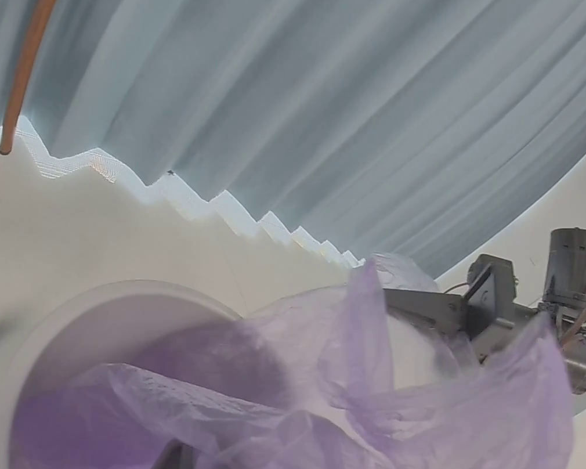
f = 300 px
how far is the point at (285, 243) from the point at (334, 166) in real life Roughly 0.303 m in a straight line.
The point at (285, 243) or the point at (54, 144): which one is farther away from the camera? The point at (285, 243) is deeper.
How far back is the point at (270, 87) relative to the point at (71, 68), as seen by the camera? Roughly 0.250 m farther from the camera.
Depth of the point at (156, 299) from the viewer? It's roughly 0.193 m from the lens.
